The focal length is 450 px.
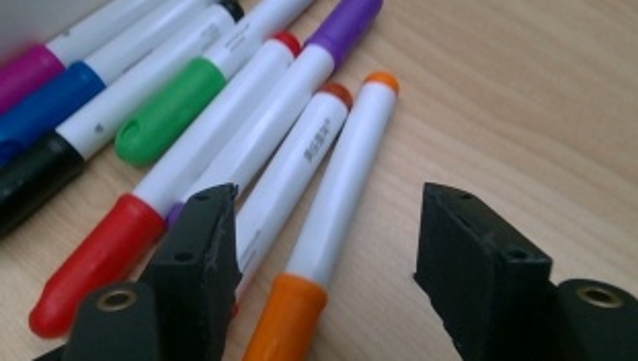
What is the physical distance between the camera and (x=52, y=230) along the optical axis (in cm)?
14.5

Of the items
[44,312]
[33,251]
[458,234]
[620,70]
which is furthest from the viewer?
[620,70]

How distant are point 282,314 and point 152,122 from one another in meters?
0.078

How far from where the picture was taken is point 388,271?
0.152 metres

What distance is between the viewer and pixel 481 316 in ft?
0.249

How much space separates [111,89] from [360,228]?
101mm

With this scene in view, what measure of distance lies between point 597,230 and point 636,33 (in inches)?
4.25

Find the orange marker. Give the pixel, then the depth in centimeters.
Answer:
[319, 257], 13.7 centimeters

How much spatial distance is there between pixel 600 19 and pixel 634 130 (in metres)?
0.061

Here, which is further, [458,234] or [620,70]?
[620,70]

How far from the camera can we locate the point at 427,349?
14.1 centimetres

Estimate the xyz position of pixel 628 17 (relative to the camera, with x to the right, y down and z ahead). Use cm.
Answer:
(14.5, -7.7, 21.9)

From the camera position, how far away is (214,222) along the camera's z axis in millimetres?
81

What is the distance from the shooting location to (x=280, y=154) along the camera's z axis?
0.497ft

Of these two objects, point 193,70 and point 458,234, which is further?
point 193,70

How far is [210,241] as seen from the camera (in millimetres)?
75

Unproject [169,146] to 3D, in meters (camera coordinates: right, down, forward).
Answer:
(-0.053, -0.012, 0.153)

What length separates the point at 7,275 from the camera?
0.448 ft
